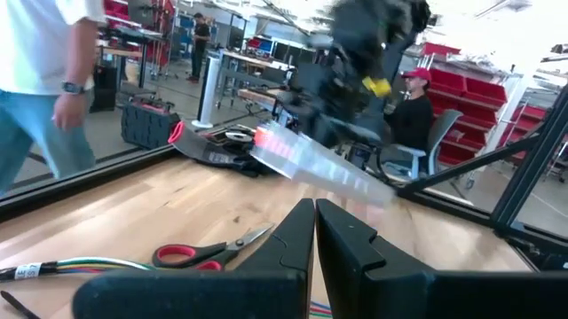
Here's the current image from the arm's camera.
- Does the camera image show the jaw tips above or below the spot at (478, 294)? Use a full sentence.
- The jaw tips appear above the spot at (478, 294) in the camera image.
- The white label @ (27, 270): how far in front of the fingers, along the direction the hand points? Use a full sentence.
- The forward offset of the white label @ (27, 270) from the gripper's fingertips along the gripper's pointing direction is 0.102m.
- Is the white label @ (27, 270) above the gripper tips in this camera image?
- No.
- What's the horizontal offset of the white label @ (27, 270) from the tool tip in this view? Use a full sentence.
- With respect to the gripper tips, the lateral displacement of the white label @ (27, 270) is 0.234m to the left.
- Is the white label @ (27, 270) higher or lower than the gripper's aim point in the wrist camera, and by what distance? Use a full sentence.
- In the wrist camera image, the vertical offset of the white label @ (27, 270) from the gripper's pointing line is 0.117m down.
